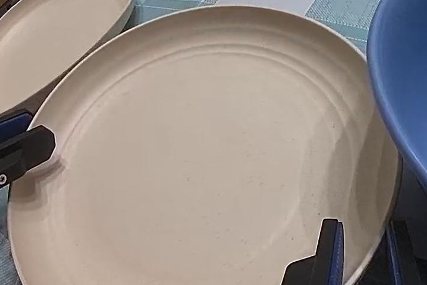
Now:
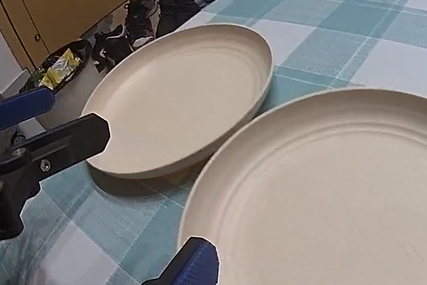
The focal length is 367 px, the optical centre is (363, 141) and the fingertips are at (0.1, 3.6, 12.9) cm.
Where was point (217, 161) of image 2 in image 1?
[59, 92]
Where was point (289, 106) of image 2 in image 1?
[135, 27]
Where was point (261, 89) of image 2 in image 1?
[116, 19]
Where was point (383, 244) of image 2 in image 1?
[221, 169]
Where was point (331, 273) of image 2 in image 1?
[161, 204]
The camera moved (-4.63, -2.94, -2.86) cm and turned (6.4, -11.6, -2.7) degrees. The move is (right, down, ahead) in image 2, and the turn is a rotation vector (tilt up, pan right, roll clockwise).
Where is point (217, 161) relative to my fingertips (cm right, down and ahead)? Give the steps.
In image 1: (59, 92)
Lens distortion: too large to triangulate
Depth by eye: about 21.9 cm
Right of the camera: about -9.2 cm
Down from the camera: about 1.2 cm
Offset = (right, down, depth) - fingertips = (-9.2, 1.2, 21.9) - (0.1, 3.6, 12.9) = (-9.3, -2.4, 9.0) cm
Between the fingers? no
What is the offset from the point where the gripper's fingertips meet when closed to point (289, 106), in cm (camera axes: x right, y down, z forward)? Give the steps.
In image 1: (135, 27)
Lens distortion: too large to triangulate
Depth by eye: about 24.3 cm
Right of the camera = (x - centre x) * depth / focal length = (289 - 363) * 24.3 / 367 = -4.9 cm
Down from the camera = (y - centre y) * depth / focal length = (106 - 141) * 24.3 / 367 = -2.3 cm
Offset = (right, down, depth) - fingertips = (-4.9, -2.3, 24.3) - (0.1, 3.6, 12.9) = (-5.0, -5.9, 11.4) cm
Between the fingers? no
